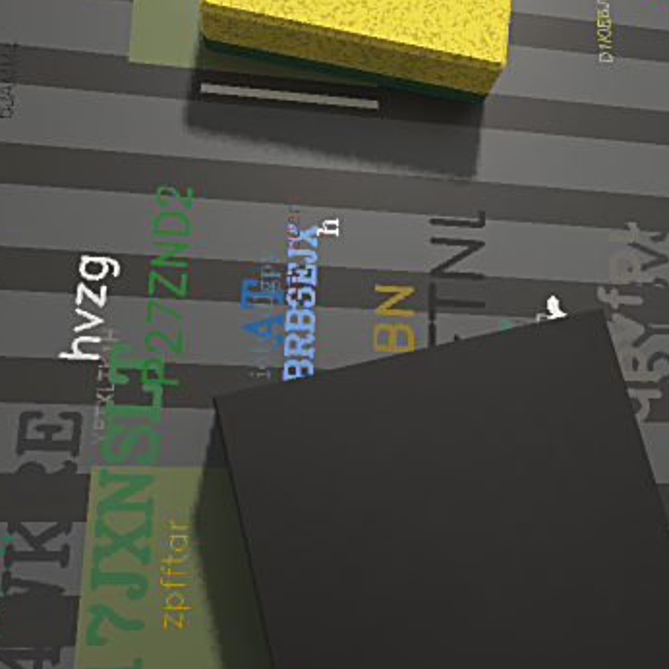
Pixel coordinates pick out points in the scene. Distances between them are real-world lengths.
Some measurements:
point column 167, row 602–point column 39, row 242 distance:
12 cm
distance camera to point column 666, row 594:
21 cm
spatial distance point column 666, row 225 to point column 248, row 205:
15 cm
distance camera to point column 62, row 611:
22 cm
